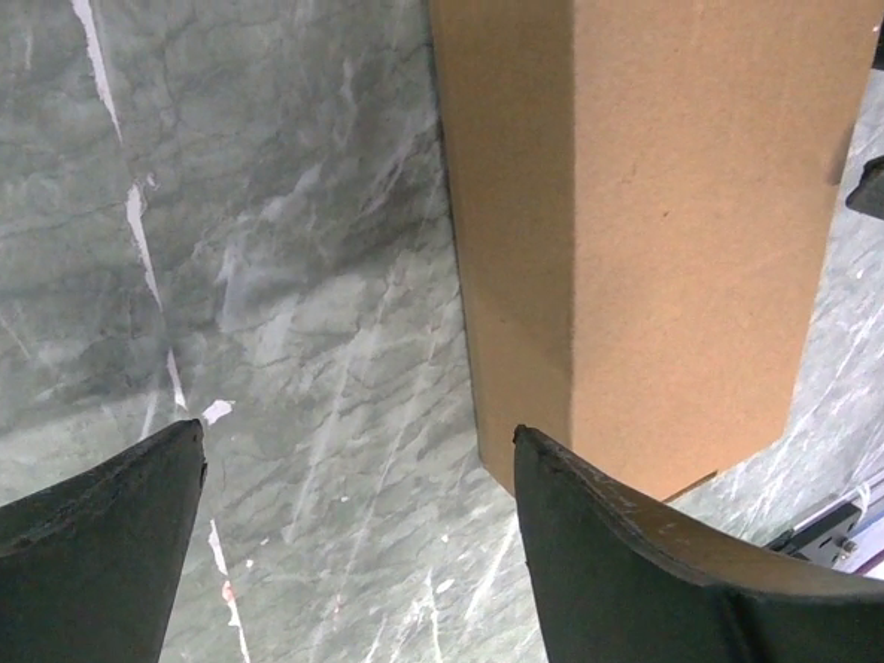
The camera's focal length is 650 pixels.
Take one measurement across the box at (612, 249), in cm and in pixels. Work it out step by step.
Physical size ≈ 10.4 cm
Edges: (456, 249), (823, 249)
Apparent size = 823 − 456 = 367 px
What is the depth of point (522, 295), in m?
0.167
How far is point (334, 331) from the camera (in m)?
0.181
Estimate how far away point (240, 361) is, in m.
0.170
